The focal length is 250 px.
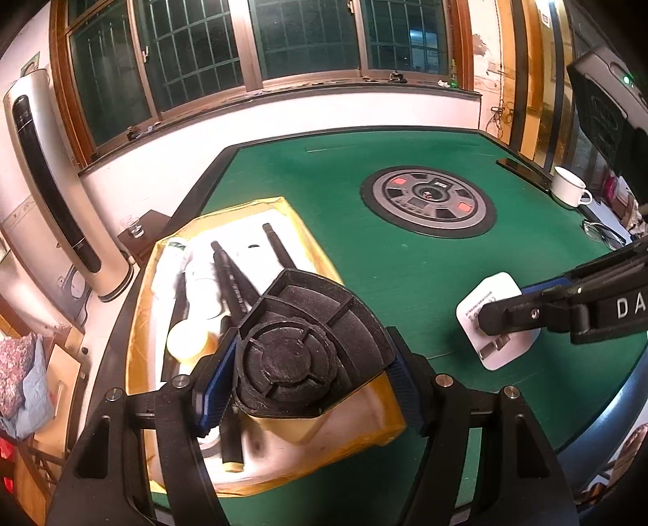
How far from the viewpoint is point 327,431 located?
0.476 feet

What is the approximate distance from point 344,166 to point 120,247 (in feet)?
6.108

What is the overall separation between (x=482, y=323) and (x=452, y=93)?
1.581 m

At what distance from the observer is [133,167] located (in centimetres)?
117.4

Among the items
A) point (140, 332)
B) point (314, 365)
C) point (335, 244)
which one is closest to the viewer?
point (314, 365)

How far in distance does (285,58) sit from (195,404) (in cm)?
154.7

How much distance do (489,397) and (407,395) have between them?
32 millimetres

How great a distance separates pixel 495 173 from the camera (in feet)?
1.313

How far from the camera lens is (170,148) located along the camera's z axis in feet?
3.799

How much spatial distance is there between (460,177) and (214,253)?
43.8cm

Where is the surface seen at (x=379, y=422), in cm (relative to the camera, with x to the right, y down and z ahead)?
(4.6, 10.5, 14.0)

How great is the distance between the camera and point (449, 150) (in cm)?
49.4

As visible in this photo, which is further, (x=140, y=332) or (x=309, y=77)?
(x=309, y=77)

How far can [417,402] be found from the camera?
2.64 inches

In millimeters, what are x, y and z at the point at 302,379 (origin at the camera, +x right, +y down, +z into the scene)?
(-3, 41, 84)

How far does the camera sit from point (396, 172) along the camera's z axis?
418 millimetres

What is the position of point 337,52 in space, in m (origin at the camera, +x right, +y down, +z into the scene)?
(0.145, -1.197, 1.011)

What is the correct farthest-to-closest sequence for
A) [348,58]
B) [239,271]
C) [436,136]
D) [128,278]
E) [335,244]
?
[128,278] → [348,58] → [436,136] → [335,244] → [239,271]

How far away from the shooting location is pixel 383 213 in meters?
0.328

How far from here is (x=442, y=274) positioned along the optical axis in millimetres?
239

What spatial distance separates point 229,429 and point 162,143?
59.58 inches

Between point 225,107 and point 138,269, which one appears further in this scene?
point 138,269

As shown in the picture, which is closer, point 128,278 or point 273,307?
point 273,307
